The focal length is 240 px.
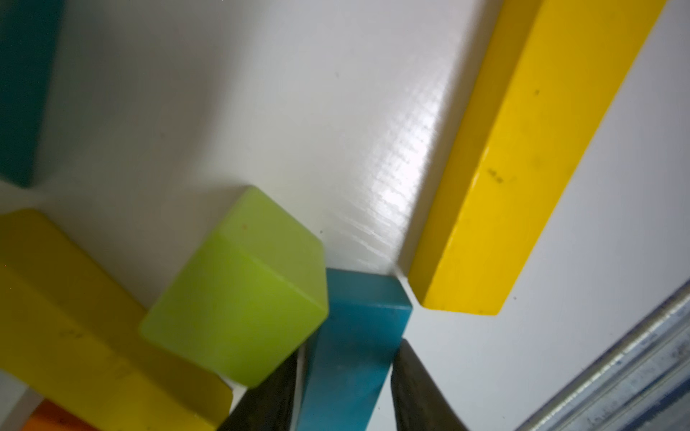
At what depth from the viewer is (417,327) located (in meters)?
0.101

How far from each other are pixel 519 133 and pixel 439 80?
0.024 m

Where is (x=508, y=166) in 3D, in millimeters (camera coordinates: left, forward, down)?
(-43, 64, -12)

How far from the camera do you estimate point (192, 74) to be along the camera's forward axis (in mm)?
60

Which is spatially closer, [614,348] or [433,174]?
[433,174]

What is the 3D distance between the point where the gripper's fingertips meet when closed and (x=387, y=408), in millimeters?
51

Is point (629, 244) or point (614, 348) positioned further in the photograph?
point (614, 348)

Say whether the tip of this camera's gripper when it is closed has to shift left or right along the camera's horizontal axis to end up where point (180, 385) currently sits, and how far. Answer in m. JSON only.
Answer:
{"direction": "left", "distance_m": 0.056}

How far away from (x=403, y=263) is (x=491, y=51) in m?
0.064

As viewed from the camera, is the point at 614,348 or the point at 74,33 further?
the point at 614,348

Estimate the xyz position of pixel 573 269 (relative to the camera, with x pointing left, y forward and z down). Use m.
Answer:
(-0.094, 0.099, 0.021)

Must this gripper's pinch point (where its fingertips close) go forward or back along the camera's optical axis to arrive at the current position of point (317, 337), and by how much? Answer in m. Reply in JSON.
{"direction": "back", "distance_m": 0.022}

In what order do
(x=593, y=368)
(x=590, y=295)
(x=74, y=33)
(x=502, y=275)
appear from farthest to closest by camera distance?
(x=593, y=368)
(x=590, y=295)
(x=502, y=275)
(x=74, y=33)

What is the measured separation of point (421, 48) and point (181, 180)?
0.242 ft

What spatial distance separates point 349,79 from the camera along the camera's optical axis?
6.3 cm

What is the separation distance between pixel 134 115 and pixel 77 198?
29 millimetres

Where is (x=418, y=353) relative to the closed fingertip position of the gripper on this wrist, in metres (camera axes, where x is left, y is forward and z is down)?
(-0.033, 0.012, 0.007)

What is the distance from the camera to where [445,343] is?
10.7cm

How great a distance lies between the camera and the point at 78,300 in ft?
0.218

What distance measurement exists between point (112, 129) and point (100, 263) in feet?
0.130

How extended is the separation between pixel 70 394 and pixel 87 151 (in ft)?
0.222

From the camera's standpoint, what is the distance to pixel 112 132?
0.063 m

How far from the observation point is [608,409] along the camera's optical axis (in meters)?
0.140

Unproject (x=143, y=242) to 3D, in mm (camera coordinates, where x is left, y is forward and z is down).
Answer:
(61, 74, 8)

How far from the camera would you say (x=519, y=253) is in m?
0.075

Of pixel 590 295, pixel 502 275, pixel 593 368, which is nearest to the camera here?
pixel 502 275

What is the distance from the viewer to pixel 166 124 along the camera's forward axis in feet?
0.208
